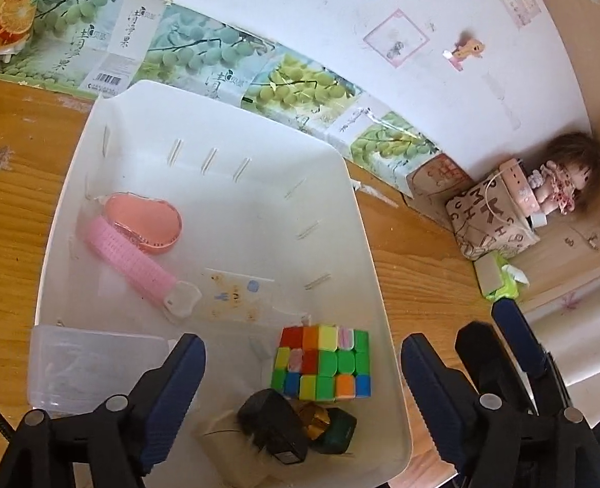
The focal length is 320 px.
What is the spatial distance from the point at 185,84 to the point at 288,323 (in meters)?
0.33

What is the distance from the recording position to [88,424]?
0.06 metres

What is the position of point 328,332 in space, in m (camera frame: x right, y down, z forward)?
(0.021, 0.064, 0.224)

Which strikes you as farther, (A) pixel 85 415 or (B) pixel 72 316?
(B) pixel 72 316

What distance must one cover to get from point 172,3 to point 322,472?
0.51 metres

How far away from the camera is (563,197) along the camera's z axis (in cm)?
50.5

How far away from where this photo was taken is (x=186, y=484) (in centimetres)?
16.5

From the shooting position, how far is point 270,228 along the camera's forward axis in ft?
1.09

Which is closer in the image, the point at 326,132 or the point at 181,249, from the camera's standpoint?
the point at 181,249

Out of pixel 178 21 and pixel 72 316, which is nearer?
pixel 72 316

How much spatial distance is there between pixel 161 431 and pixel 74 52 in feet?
1.45

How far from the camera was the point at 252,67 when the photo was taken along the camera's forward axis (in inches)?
14.85

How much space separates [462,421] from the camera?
0.211 ft

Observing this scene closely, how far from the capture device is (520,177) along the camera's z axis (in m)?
0.53

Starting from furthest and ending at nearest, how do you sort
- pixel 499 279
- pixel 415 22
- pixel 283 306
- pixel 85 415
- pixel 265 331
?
pixel 499 279, pixel 415 22, pixel 283 306, pixel 265 331, pixel 85 415

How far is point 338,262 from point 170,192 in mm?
173

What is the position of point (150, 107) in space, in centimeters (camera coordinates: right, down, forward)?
(-12.7, -11.8, 23.1)

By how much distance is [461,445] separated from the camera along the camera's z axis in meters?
0.06

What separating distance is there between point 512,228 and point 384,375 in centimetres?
51.1

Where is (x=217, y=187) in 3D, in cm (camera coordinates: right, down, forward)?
(-8.5, -5.9, 31.6)

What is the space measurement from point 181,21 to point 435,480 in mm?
664

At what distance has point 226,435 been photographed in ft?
0.60

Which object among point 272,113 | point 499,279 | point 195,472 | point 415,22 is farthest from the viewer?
point 499,279
